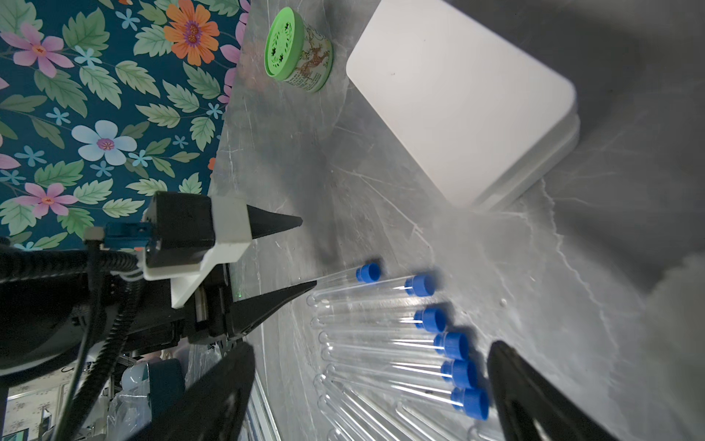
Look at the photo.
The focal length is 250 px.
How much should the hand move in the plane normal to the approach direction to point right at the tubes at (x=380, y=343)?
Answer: right 1.4 cm, down 10.2 cm
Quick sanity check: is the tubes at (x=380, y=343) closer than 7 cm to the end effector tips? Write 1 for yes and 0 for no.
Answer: 0
